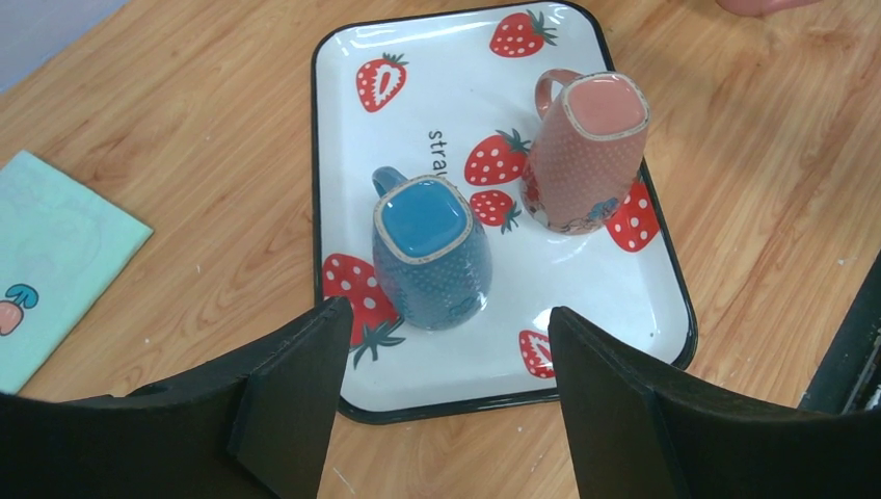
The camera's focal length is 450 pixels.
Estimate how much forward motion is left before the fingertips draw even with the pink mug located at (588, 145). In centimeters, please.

Around 14.0 centimeters forward.

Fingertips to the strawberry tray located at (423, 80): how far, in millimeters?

About 316 millimeters.

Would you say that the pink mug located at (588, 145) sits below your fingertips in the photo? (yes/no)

No.

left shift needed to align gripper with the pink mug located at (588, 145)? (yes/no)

no

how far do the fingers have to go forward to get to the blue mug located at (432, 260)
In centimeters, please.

It's 6.9 centimeters.

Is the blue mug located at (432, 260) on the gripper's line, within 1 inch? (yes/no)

no

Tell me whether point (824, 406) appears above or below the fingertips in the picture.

In the picture, point (824, 406) is below the fingertips.

